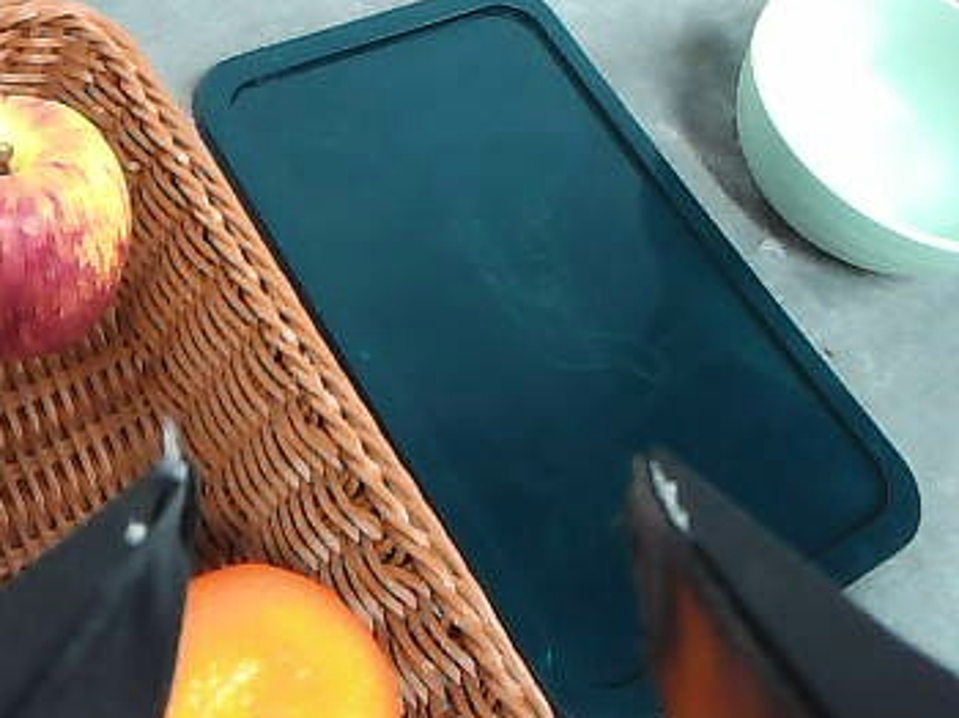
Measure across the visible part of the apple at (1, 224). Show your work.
Physical size ≈ 7.6 cm
Edge pixels: (1, 94), (1, 360)
Size in pixels = 360 − 94 = 266 px
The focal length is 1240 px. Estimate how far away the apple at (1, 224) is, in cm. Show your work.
Distance = focal length × physical size / size in pixels = 1240 × 7.6 / 266 = 35.4 cm
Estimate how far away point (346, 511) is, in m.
0.337
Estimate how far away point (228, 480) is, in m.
0.368
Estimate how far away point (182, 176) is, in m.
0.373
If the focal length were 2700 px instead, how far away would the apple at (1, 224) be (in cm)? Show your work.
Distance = focal length × physical size / size in pixels = 2700 × 7.6 / 266 = 77.1 cm
